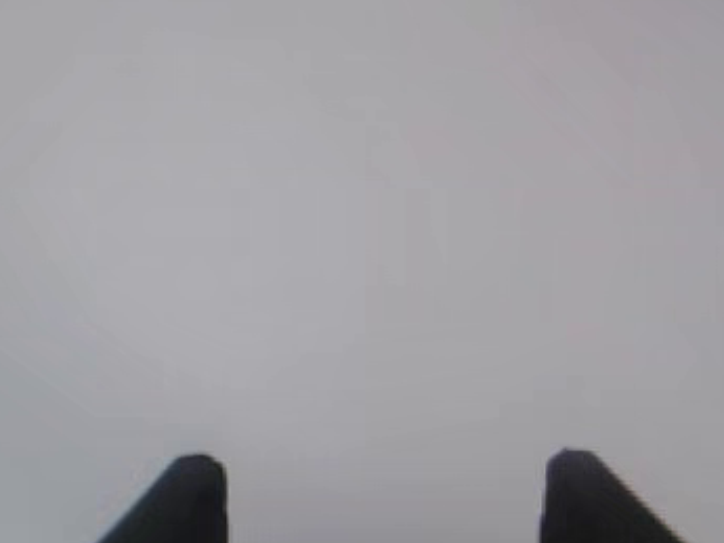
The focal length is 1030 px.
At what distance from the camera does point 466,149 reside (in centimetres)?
35.0

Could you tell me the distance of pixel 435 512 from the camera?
0.33 m

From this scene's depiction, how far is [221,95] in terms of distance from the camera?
13.75 inches

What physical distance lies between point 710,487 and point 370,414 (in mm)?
113

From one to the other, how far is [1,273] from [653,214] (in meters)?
0.22

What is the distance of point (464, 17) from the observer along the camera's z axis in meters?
0.36

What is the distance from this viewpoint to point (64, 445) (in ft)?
1.08

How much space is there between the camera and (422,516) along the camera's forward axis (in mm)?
332

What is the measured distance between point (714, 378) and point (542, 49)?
0.411 ft

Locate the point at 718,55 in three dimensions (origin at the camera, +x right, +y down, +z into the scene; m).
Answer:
(0.124, -0.075, 0.358)

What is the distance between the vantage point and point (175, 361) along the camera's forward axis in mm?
335

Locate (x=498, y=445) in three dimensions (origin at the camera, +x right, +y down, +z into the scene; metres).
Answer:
(0.044, 0.057, 0.336)

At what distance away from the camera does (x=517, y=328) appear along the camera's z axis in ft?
1.12

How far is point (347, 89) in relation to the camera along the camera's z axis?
35.1 centimetres

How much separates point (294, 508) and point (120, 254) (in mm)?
100

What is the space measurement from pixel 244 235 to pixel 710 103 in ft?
0.55

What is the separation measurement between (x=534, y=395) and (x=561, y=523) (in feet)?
0.76

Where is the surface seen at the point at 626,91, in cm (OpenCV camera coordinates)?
(9.1, -6.2, 35.5)
